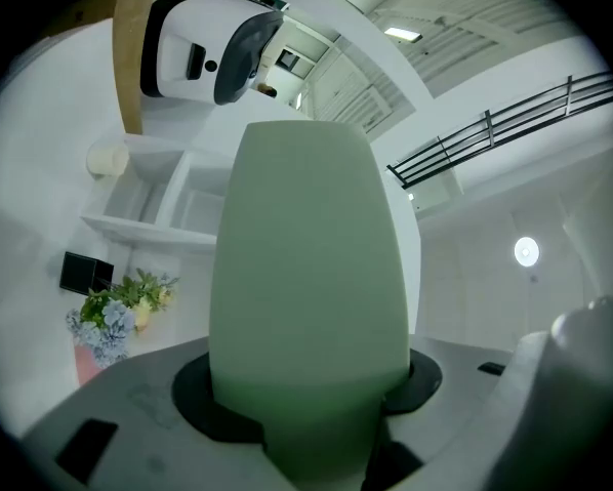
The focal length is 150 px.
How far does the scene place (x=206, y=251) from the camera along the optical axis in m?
0.467

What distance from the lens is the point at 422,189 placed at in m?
2.994

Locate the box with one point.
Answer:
(85, 273)

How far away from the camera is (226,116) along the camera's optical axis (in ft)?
2.341

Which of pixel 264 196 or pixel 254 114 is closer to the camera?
pixel 264 196

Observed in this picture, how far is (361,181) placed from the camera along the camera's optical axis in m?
0.083

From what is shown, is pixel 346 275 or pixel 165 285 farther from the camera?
pixel 165 285

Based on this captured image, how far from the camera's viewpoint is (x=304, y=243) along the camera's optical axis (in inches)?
2.77

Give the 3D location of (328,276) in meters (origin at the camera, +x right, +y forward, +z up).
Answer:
(0.010, 0.066, -0.013)

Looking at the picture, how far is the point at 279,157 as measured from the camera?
0.088 metres

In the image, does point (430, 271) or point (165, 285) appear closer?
point (165, 285)

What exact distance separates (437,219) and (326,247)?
13.190 feet

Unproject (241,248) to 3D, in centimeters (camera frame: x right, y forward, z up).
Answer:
(-3.0, 6.9, -0.1)

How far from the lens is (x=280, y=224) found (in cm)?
7.3

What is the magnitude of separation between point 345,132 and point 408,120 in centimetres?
179.5

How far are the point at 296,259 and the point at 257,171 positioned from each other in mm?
58

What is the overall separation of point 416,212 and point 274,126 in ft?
13.143

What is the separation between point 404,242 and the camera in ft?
5.387
